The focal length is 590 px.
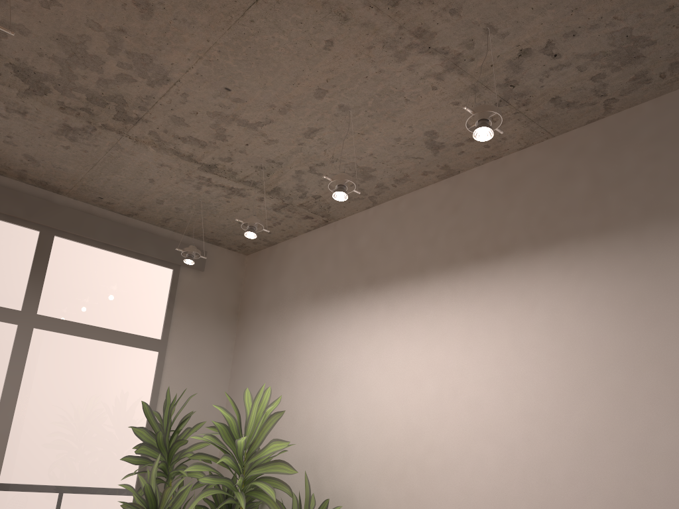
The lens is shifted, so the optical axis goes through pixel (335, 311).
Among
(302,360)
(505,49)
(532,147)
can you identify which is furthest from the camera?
(302,360)

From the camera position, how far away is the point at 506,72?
2.50m

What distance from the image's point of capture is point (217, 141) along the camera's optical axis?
131 inches

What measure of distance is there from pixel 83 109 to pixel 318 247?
1851mm

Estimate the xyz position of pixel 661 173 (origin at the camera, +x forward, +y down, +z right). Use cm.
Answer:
(247, -58, 138)

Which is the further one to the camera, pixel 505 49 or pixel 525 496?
pixel 525 496

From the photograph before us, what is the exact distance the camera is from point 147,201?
168 inches

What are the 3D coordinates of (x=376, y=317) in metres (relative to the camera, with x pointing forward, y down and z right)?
(3.68, 0.04, 0.26)

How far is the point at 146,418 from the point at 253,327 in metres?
1.18

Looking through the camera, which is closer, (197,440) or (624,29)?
(624,29)

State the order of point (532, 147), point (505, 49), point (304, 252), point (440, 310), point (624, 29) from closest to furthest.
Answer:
1. point (624, 29)
2. point (505, 49)
3. point (532, 147)
4. point (440, 310)
5. point (304, 252)

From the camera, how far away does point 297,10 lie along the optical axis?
227 cm

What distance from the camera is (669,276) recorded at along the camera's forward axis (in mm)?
2346

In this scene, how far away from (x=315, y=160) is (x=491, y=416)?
174cm

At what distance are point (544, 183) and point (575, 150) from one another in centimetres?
20

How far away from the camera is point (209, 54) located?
257 cm

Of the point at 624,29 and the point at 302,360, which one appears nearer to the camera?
the point at 624,29

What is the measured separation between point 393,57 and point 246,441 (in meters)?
2.07

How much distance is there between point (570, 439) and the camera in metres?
2.51

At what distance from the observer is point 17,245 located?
13.4ft

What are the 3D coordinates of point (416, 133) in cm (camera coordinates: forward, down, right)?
(303, -92, 42)

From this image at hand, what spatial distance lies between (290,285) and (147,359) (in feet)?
4.12

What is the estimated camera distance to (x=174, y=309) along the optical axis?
188 inches
